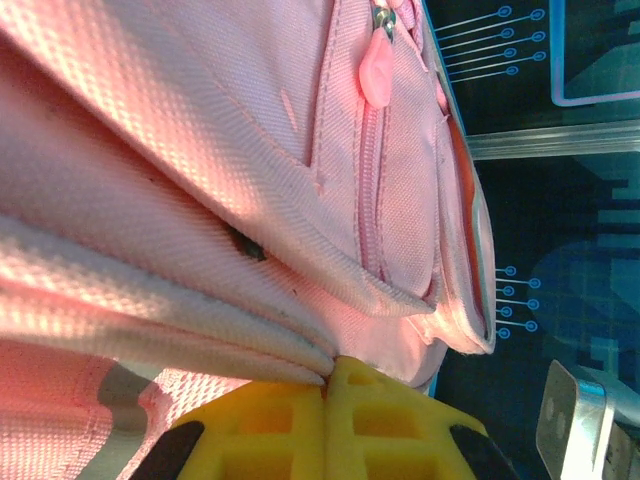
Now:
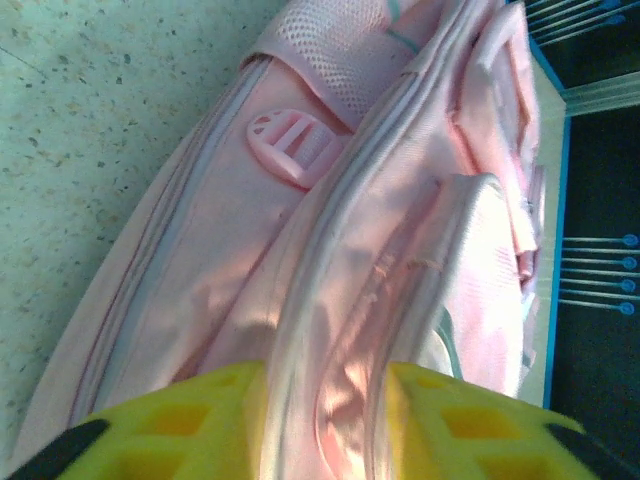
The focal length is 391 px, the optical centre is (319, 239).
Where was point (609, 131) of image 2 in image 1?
[499, 177]
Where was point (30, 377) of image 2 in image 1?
out of view
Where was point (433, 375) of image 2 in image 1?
on the gripper
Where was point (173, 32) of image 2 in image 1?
out of view
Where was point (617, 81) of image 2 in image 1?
[507, 135]
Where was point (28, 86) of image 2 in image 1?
out of view
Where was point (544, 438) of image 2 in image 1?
on the gripper
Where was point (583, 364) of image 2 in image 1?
[464, 388]
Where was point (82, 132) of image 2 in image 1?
out of view
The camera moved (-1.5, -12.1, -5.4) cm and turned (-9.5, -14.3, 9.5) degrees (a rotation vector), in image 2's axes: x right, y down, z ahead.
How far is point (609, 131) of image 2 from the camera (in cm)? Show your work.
In image 1: (499, 177)
Lens distortion: small
With the camera's turn undone = (499, 177) rotated by (9.5, 14.3, -9.5) degrees = (627, 46)
Parallax in y = 46 - 131 = -85 px
Pixels from centre = 46 - 239 = -193 px
Depth = (focal length · move down - pixels from centre · move ahead) / parallax = (391 · (-12.1) - (-193) · (-5.4)) / (-85) = (-4731.1 - 1042.2) / (-85) = -5773.3 / (-85) = 67.9 cm
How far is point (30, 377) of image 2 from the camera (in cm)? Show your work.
In image 1: out of view, so can't triangulate
Estimated depth ≈ 15.8 cm
